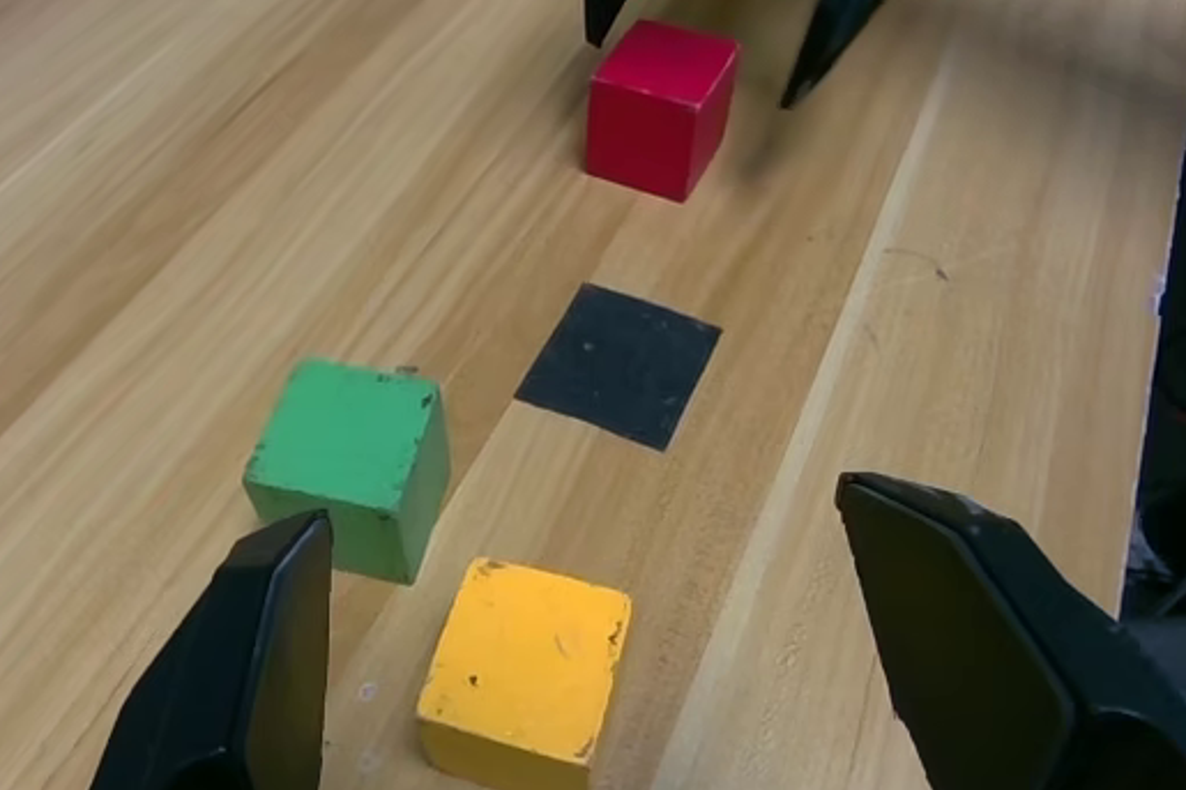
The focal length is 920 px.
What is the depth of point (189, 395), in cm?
29.0
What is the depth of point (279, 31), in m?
0.402
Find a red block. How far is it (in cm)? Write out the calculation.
Location: (664, 88)
Edge pixels: (639, 187), (675, 27)
Size in pixels = sqrt((675 - 639)^2 + (187 - 27)^2) = 164 px
True size: about 5.5 cm
Depth = focal length * true size / size in pixels = 920 * 5.5 / 164 = 30.9 cm
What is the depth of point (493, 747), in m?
0.190
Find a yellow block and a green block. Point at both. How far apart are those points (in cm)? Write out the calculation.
Yellow block: at (514, 694), depth: about 19.1 cm
Green block: at (351, 445), depth: about 22.8 cm
Difference in the image plane: about 6.6 cm
Depth difference = 22.8 - 19.1 = 3.7 cm
Distance = sqrt(difference in the image plane^2 + depth difference^2) = sqrt(6.6^2 + 3.7^2) = 7.6 cm
